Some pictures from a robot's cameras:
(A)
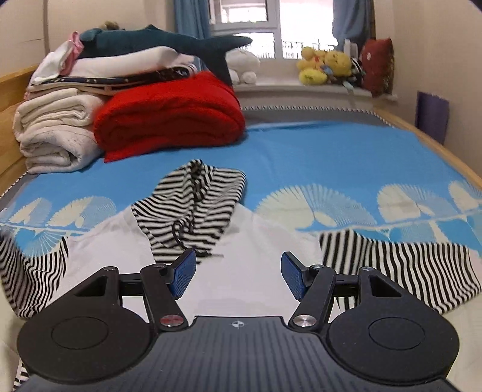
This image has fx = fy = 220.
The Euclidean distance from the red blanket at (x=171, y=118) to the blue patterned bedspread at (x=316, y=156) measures 50 centimetres.
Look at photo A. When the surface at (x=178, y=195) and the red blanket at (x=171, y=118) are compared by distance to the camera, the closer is the surface at (x=178, y=195).
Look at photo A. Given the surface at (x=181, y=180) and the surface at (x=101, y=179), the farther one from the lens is the surface at (x=101, y=179).
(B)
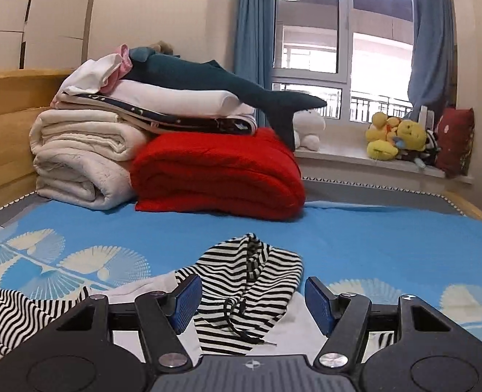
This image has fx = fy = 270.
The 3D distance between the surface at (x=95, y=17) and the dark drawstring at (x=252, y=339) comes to 196 centimetres.
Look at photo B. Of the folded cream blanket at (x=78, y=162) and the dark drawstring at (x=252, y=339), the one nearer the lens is the dark drawstring.
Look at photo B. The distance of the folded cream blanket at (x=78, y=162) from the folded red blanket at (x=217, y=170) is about 54 centimetres.
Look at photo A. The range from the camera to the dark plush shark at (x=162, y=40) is 73 centimetres.
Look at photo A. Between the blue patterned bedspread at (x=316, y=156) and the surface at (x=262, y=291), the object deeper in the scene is the blue patterned bedspread at (x=316, y=156).
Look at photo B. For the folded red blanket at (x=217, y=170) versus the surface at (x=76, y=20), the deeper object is the surface at (x=76, y=20).
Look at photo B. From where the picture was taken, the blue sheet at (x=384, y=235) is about 76 centimetres away.
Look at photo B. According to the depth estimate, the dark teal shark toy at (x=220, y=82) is 98 centimetres from the camera.
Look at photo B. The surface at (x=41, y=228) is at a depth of 75 centimetres.
